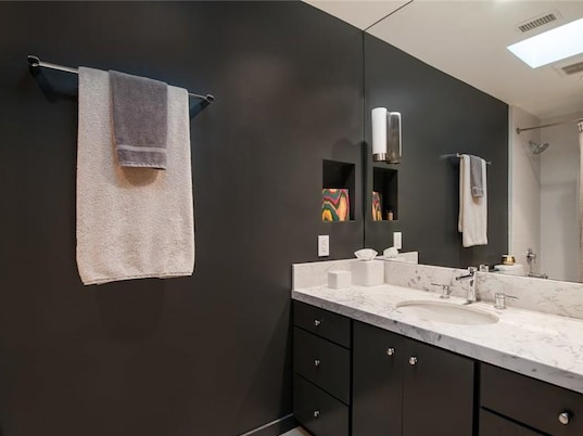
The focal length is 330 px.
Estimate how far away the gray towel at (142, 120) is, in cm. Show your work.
Endpoints: (138, 75), (138, 167)
True size ≈ 36.5 cm
Size in the image = 167 - 75 = 92 px
Distance = focal length × true size / size in the image = 330 × 36.5 / 92 = 130.9 cm
